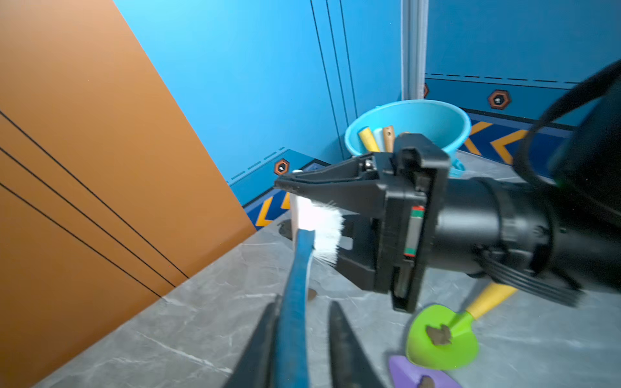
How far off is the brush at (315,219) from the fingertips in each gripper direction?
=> Should be 0.8 cm to the right, 0.8 cm up and 5.7 cm forward.
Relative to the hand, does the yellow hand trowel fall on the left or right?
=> Right, as far as I can tell.
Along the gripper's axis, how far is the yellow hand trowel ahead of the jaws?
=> Approx. 10.7 cm.
